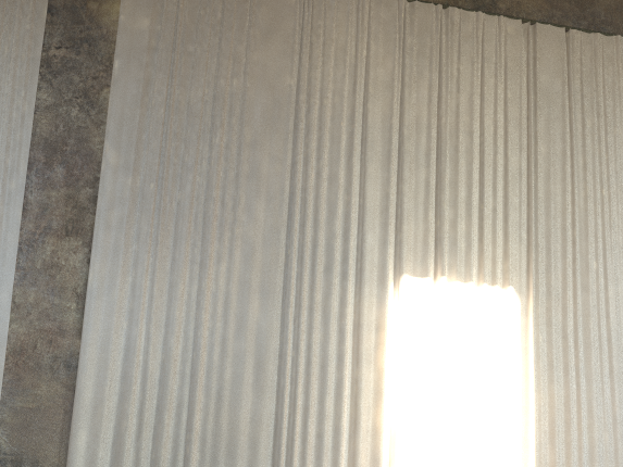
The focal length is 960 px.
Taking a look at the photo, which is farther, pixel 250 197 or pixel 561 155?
pixel 561 155

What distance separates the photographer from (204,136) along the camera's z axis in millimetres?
13144

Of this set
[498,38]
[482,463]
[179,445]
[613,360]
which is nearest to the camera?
[179,445]

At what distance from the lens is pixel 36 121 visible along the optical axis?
12.8 metres

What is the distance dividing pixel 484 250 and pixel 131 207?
4956mm

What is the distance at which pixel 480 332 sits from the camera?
523 inches

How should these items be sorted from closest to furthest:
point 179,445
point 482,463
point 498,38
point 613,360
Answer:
point 179,445 → point 482,463 → point 613,360 → point 498,38

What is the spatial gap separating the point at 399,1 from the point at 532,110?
2.53m

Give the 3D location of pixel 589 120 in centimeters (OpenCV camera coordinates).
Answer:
(420, -169, 1469)

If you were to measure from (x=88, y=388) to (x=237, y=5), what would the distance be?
5.79 meters

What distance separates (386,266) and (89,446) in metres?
4.63

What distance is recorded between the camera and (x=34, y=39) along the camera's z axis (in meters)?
13.0

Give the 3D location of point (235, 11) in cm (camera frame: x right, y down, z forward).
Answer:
(-108, -311, 1378)

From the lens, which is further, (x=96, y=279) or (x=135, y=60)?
(x=135, y=60)

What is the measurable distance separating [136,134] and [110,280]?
205cm

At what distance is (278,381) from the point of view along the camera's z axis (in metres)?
12.4

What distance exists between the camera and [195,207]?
1285 cm

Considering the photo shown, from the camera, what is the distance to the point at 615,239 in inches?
560

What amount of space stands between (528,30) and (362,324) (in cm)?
543

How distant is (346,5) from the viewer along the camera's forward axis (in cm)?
1423

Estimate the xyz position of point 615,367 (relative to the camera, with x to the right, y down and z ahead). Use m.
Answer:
(4.34, 1.92, 13.57)

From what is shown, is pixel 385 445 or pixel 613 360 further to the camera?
pixel 613 360

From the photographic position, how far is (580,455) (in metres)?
13.0
